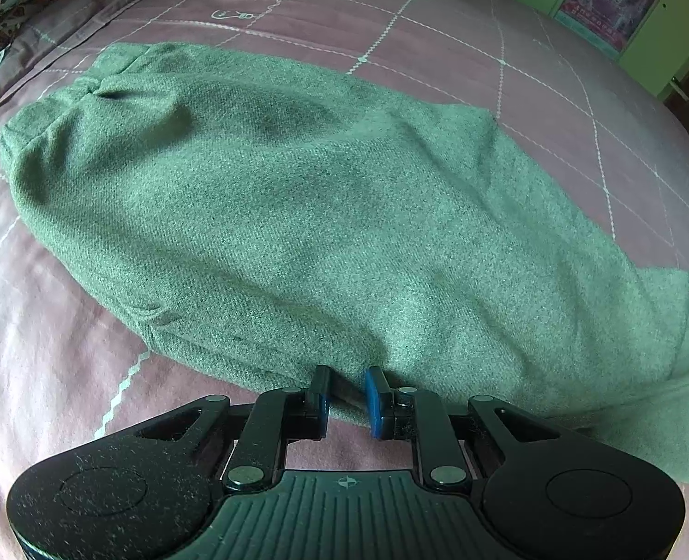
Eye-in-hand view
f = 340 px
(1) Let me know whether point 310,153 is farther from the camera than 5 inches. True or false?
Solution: True.
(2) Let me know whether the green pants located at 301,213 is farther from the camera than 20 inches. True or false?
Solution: False.
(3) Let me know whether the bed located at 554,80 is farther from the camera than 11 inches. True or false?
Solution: True.
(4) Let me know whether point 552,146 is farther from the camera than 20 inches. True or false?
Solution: False.
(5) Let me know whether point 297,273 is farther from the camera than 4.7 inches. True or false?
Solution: True.
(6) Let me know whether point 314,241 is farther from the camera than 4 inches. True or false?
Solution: True.
